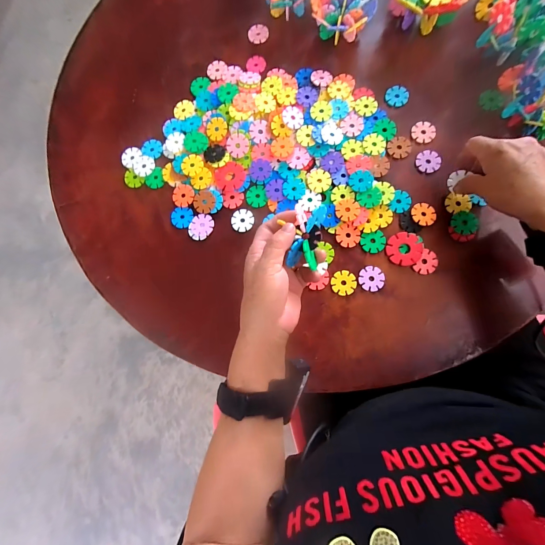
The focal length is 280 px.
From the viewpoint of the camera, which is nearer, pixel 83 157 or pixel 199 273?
pixel 199 273

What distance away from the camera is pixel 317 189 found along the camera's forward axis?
0.39m

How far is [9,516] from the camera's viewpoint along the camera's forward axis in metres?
0.88

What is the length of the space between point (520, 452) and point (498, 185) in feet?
0.81

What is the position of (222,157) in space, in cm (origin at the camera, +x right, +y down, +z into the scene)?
(-7.2, -16.3, 40.0)

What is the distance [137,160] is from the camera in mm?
420

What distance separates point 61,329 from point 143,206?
0.78m

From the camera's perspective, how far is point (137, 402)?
34.83 inches

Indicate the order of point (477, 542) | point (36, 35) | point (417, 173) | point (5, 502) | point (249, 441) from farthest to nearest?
point (36, 35) → point (5, 502) → point (417, 173) → point (249, 441) → point (477, 542)

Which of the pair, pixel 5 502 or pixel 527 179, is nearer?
pixel 527 179

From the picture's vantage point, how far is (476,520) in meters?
0.16

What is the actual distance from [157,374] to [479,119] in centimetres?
98.7

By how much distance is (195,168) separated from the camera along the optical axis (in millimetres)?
401

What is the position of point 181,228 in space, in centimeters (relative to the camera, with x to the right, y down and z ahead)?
(-12.9, -6.2, 39.9)

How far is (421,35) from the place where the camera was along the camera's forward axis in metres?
0.41

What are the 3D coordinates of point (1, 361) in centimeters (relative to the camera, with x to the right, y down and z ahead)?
(-85.0, 28.0, 88.3)

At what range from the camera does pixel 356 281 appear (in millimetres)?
364

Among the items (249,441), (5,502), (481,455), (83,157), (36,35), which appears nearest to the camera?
(481,455)

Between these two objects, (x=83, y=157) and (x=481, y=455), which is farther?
(x=83, y=157)

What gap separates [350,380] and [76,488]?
101.2 cm

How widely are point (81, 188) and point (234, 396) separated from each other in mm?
382

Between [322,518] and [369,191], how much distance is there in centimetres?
34.3

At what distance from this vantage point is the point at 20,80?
3.534 ft
